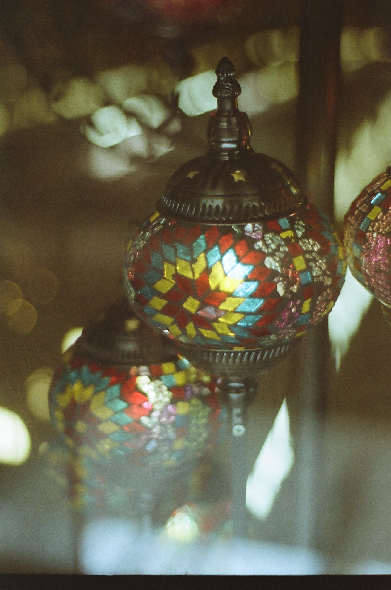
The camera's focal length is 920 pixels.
Would you say the mosaic glass lamp at (234, 259) sits under 1000 mm away from the camera? Answer: yep
Along the viewing direction, how far away is point (117, 135)? (in millimeters) Just the number. Answer: 599
From where this photo was taken, how far away is the vertical metal rod at (238, 450)? (in millimeters) Just the number. Answer: 663
Find the distance between the pointed metal finial tip at (226, 80) and the camera. (in millimeters) Just the number. Answer: 529
